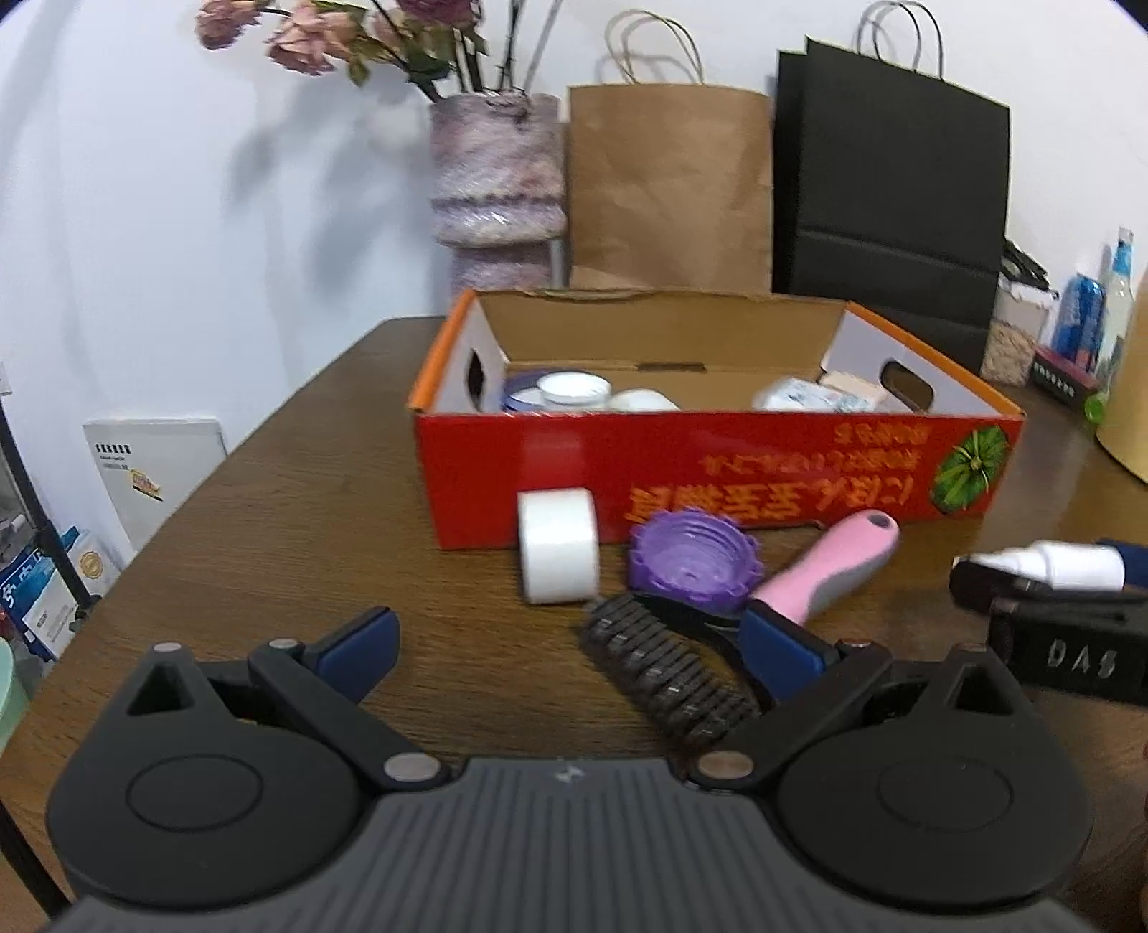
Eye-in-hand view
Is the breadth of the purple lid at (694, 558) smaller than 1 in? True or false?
False.

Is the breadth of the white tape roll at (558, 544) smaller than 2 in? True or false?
True.

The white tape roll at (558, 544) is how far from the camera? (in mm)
188 mm.

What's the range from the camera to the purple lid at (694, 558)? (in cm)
20.9 cm.

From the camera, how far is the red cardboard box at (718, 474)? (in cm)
22.5 cm.

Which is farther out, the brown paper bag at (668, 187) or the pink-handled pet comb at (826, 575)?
The brown paper bag.

